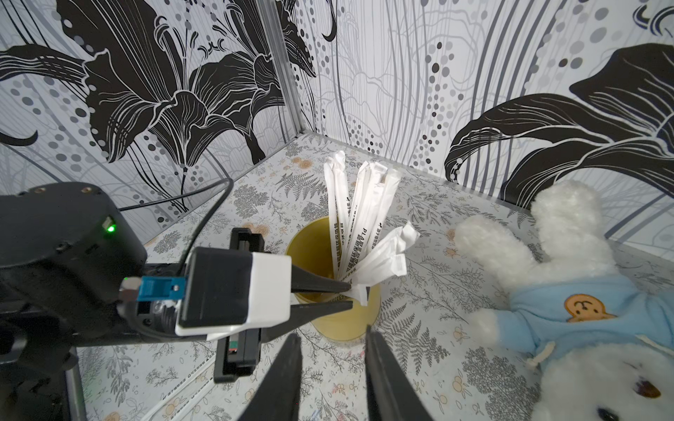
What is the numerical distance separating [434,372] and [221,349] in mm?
286

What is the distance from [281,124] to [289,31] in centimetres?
25.4

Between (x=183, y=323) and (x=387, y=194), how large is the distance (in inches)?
7.83

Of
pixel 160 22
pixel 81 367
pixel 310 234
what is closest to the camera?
pixel 310 234

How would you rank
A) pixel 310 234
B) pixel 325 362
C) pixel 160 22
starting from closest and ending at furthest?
pixel 310 234 → pixel 325 362 → pixel 160 22

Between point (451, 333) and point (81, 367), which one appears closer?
point (451, 333)

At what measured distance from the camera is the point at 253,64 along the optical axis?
2.203ft

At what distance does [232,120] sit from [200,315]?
706mm

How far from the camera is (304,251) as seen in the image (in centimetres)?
32.4

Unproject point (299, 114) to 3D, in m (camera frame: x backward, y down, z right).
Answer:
(-0.827, -0.315, -0.119)

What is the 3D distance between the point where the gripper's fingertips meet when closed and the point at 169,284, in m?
0.076

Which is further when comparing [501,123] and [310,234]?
[501,123]

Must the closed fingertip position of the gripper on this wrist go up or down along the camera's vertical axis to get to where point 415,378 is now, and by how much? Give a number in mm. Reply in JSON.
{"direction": "down", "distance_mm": 157}

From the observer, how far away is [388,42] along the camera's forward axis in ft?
1.609

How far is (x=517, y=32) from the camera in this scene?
13.86 inches

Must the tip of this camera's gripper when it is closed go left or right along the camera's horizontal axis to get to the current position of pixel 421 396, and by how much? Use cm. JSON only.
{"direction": "right", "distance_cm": 11.1}

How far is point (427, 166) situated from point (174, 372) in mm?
630

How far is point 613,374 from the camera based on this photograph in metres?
0.206

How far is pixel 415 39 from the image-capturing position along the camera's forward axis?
45.3 cm

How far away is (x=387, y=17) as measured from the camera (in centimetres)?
46.3

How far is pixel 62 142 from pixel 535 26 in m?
0.846

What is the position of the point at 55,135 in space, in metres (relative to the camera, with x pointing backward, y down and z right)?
(-0.457, -0.135, -0.541)

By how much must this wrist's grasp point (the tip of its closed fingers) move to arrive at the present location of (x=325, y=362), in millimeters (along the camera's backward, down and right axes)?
(-249, 156, -12)

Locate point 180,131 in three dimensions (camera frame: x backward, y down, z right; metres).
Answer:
(-0.606, -0.190, -0.394)

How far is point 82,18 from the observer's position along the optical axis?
425 mm

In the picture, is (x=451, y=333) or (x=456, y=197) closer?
(x=451, y=333)

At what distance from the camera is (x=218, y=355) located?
0.516ft
